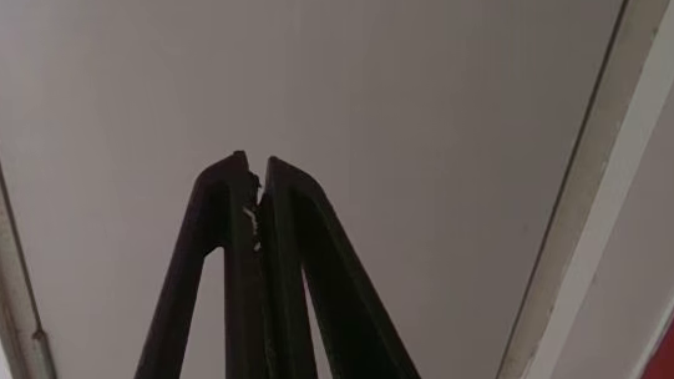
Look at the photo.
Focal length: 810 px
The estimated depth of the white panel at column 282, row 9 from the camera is 34.6 in.
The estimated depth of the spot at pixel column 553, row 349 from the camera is 51.2 in.
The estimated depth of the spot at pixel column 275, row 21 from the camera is 34.9 in.
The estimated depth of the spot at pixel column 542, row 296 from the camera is 49.5 in.
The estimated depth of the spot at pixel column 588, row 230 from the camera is 45.4 in.
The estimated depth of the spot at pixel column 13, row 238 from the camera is 41.4 in.
